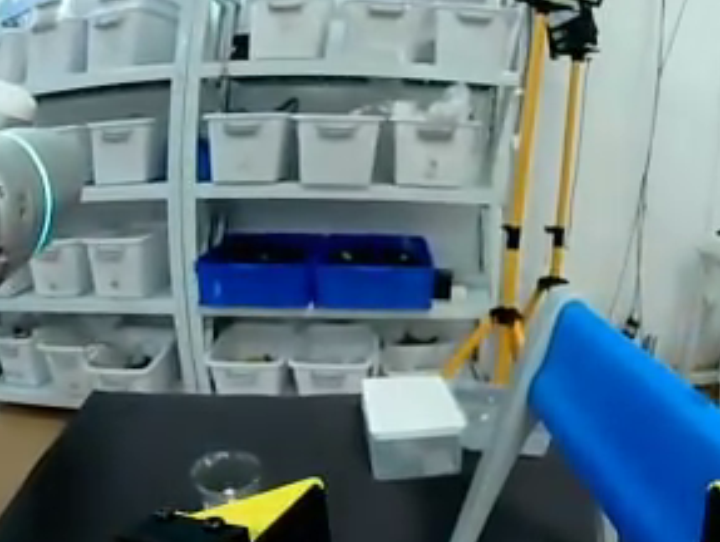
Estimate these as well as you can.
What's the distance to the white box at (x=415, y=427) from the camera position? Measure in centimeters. roughly 54.0cm
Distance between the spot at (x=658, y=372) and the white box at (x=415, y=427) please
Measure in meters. roughly 0.370m
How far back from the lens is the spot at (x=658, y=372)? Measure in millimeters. roughly 198mm
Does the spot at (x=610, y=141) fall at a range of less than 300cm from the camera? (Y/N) Y
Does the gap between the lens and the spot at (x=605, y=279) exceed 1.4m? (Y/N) Y
